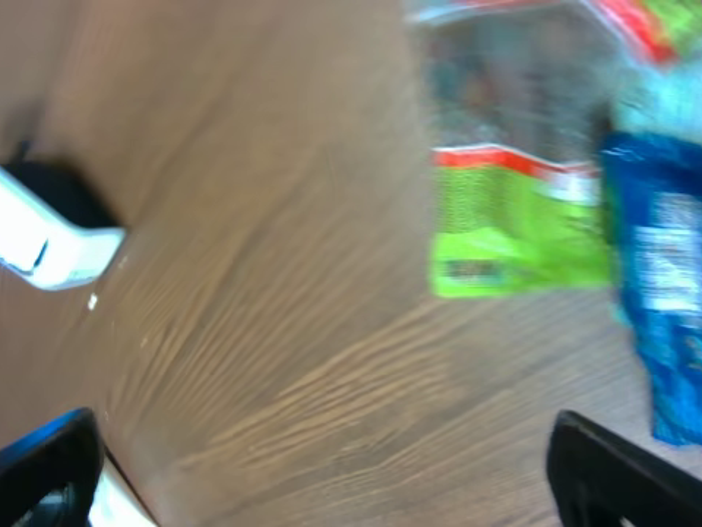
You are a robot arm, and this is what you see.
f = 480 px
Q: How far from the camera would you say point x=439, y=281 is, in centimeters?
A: 31.1 centimeters
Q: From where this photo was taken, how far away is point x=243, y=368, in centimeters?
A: 43.2 centimeters
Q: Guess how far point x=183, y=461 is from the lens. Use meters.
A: 0.531 meters
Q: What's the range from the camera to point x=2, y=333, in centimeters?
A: 66.7 centimeters
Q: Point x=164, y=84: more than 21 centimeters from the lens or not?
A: yes
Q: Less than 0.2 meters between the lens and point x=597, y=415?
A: no
